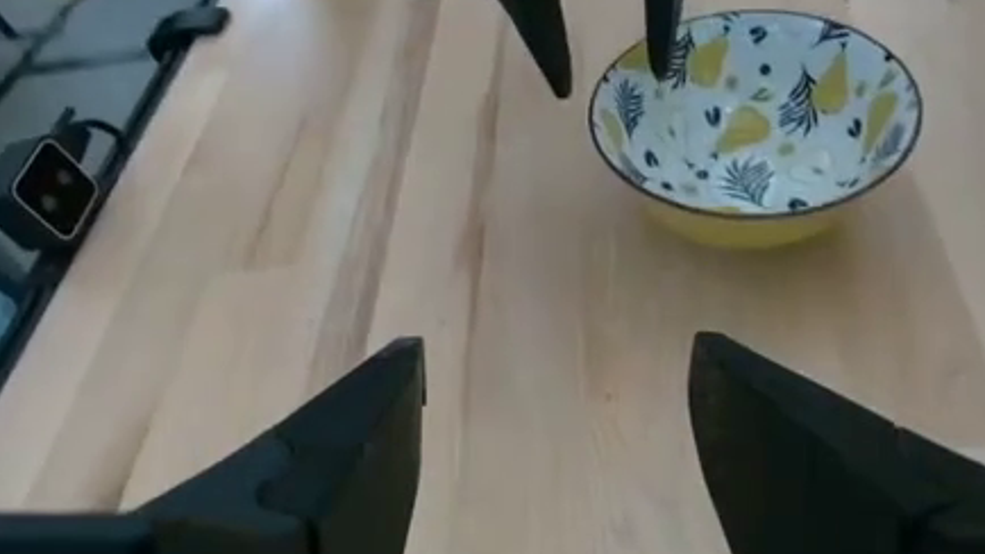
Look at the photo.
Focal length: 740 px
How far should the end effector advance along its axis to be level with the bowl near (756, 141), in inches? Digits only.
8.9

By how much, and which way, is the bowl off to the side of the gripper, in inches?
right by 4.4

